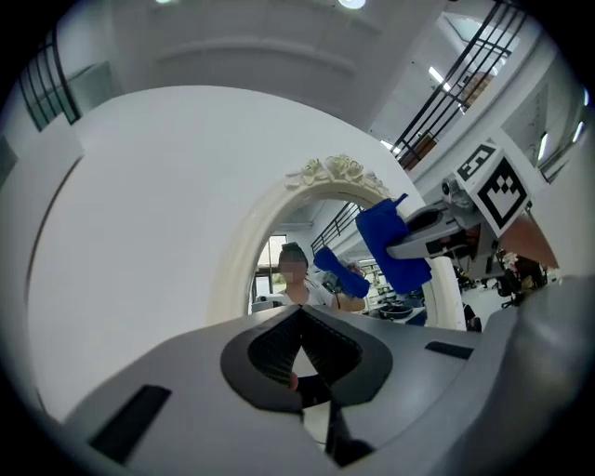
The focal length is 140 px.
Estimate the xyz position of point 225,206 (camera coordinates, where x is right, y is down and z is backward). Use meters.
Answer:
(-0.120, -0.047, -0.210)

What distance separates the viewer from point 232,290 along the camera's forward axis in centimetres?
16.2

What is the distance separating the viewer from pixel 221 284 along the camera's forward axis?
0.530 feet

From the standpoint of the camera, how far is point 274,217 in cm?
22.4

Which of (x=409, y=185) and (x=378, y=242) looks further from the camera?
(x=409, y=185)

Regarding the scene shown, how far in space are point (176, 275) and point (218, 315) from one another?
80 mm

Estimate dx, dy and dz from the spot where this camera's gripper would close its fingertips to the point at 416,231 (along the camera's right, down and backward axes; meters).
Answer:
(0.146, -0.060, -0.041)

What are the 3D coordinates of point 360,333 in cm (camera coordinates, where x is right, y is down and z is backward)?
(3.1, 5.0, -6.0)

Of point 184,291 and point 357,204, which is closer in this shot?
point 184,291

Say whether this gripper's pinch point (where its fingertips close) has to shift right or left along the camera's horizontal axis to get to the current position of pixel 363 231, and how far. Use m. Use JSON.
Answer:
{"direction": "right", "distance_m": 0.080}

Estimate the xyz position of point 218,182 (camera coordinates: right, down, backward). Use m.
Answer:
(-0.147, -0.097, -0.225)

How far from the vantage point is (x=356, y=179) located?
31.3cm

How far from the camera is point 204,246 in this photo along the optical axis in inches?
6.98

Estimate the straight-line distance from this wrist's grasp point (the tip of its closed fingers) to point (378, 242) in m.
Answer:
0.128

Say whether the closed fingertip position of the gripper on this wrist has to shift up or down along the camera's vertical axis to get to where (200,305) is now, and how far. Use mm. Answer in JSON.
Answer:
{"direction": "down", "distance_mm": 35}

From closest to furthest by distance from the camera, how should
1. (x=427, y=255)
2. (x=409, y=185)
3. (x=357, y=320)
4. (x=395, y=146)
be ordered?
1. (x=357, y=320)
2. (x=427, y=255)
3. (x=409, y=185)
4. (x=395, y=146)

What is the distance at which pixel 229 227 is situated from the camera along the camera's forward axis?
0.198 m

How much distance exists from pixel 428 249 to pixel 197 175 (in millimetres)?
382

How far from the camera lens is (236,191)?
8.98 inches

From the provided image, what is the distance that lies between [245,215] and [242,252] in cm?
6.2

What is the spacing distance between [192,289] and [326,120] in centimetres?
81.6

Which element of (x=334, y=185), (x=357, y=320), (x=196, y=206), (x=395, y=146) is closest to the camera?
(x=357, y=320)

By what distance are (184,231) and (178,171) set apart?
141 millimetres

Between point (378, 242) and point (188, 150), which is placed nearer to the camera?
point (378, 242)

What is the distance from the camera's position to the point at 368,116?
266.2cm

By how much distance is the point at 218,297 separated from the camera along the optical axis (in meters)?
0.154

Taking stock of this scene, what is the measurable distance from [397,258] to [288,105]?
806 millimetres
